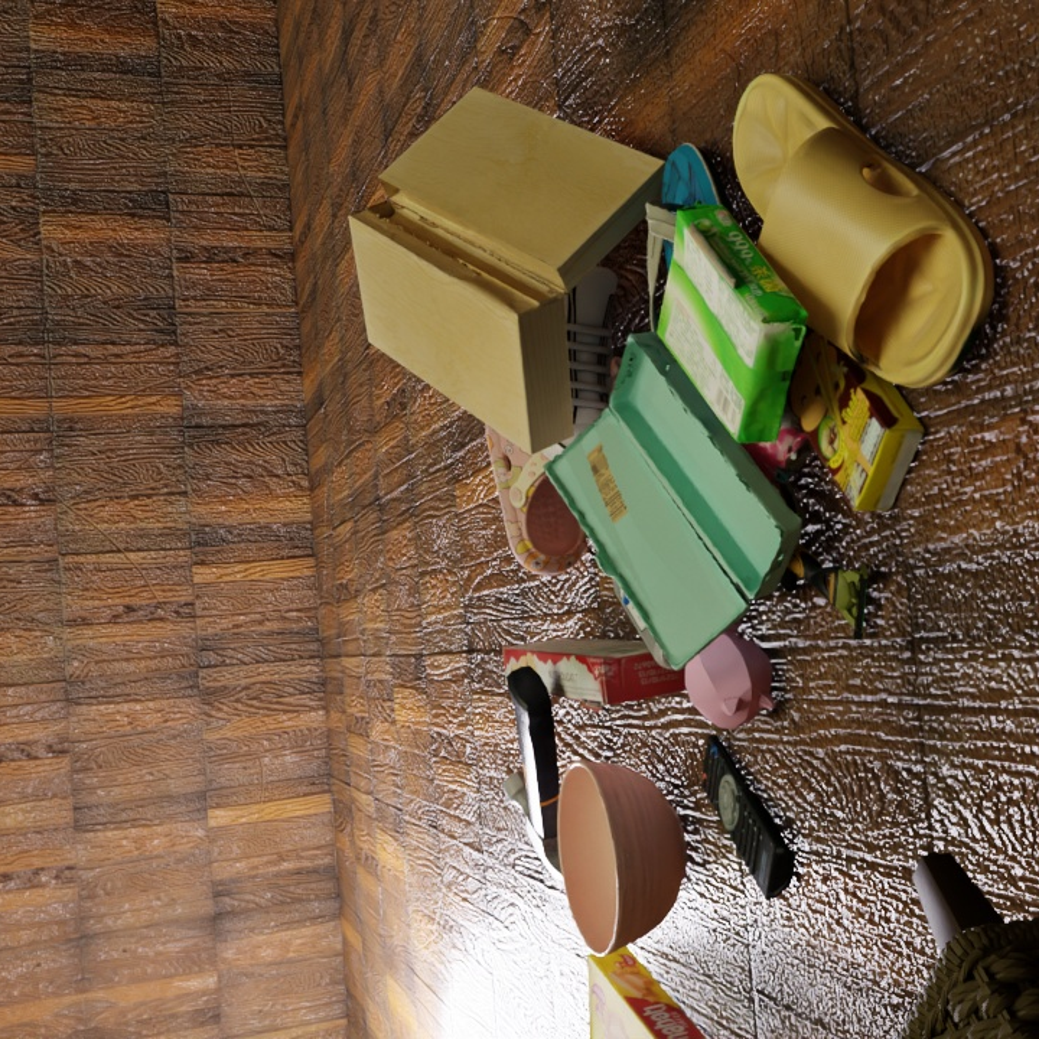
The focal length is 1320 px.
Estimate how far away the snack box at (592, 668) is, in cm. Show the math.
Edge pixels: (504, 671), (682, 673)
Actual span across the line of sight ≈ 15.3 cm
Span in pixels = √((682 − 504)² + (673 − 671)²) = 178 px
Distance from the camera = focal length × actual span ÷ span in pixels = 1320 × 15.3 ÷ 178 = 113.5 cm
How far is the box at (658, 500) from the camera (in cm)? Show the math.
Edge pixels: (617, 374), (779, 581)
Actual span across the line of sight ≈ 17.0 cm
Span in pixels = √((779 − 617)² + (581 − 374)²) = 263 px
Distance from the camera = focal length × actual span ÷ span in pixels = 1320 × 17.0 ÷ 263 = 85.3 cm
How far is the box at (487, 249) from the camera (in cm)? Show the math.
Edge pixels: (549, 114), (442, 393)
Actual span across the line of sight ≈ 24.0 cm
Span in pixels = √((549 − 442)² + (393 − 114)²) = 299 px
Distance from the camera = focal length × actual span ÷ span in pixels = 1320 × 24.0 ÷ 299 = 106.0 cm
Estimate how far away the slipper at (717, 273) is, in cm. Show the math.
Edge pixels: (683, 145), (771, 437)
Actual span across the line of sight ≈ 20.0 cm
Span in pixels = √((771 − 683)² + (437 − 145)²) = 305 px
Distance from the camera = focal length × actual span ÷ span in pixels = 1320 × 20.0 ÷ 305 = 86.6 cm
